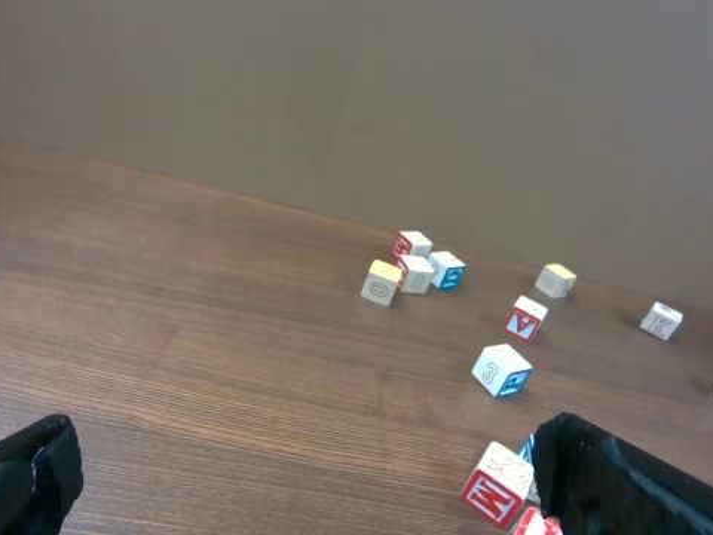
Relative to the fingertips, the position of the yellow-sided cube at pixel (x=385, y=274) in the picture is higher.
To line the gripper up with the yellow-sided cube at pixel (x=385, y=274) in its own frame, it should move 7 cm right and 14 cm down.
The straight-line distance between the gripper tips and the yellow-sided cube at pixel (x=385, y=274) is 38 cm.
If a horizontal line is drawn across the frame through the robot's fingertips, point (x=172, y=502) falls below it.
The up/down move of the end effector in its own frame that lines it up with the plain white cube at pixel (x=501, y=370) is 17 cm down.
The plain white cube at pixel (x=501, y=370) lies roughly 33 cm from the fingertips.
